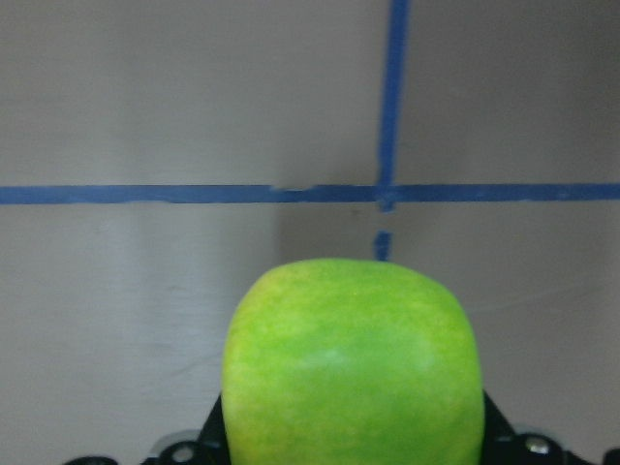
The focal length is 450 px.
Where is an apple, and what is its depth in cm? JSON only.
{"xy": [352, 367], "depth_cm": 12.0}
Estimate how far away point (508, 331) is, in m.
0.280
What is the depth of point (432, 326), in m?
0.131
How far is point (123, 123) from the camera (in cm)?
24.0
